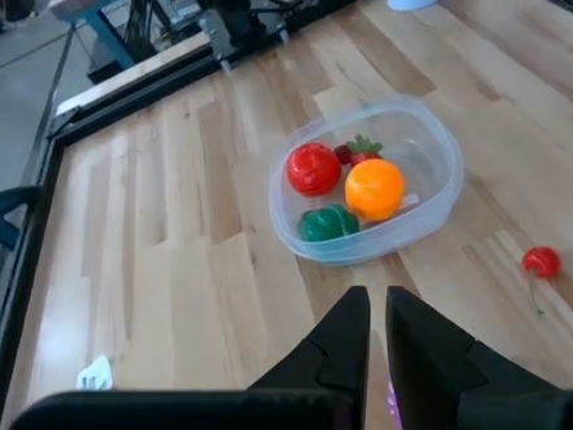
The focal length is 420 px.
Query: Does the green pepper at <330, 223> appear on the left or right relative to the tool tip?
Result: Easy: left.
Query: How far away along the pointing direction is the orange ball at <375, 184> from the gripper fingertips (cm)?
Result: 25 centimetres.
Query: Are my finger tips less than 20 centimetres off from the small strawberry at <363, 148>? Return a boolean.
Result: False
Query: The red tomato at <312, 166>, left of the hand or right of it?
Result: Left for the red tomato at <312, 166>.
Query: How far does the arm still need to advance before the fingertips are even with the green pepper at <330, 223> (cm)?
Result: 24 centimetres in the pointing direction.
Query: Would the gripper still be short of the red tomato at <312, 166> after advancing 60 centimetres in the direction it points? Return a boolean.
Result: False
